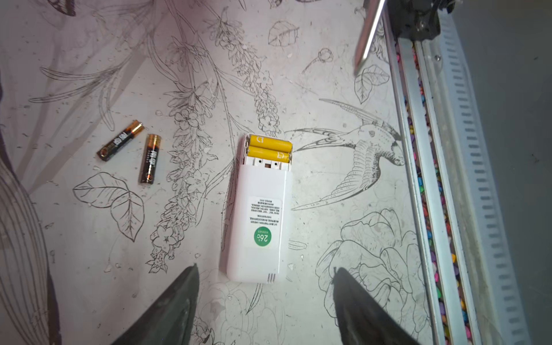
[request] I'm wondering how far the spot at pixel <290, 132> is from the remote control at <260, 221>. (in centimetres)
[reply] 9.9 centimetres
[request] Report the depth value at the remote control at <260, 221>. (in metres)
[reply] 0.176 metres
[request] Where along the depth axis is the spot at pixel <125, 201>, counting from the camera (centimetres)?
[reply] 17.2 centimetres
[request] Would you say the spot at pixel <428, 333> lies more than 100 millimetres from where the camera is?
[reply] yes
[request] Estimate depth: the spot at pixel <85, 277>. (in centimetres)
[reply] 15.6 centimetres
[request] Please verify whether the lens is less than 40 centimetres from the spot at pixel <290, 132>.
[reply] yes
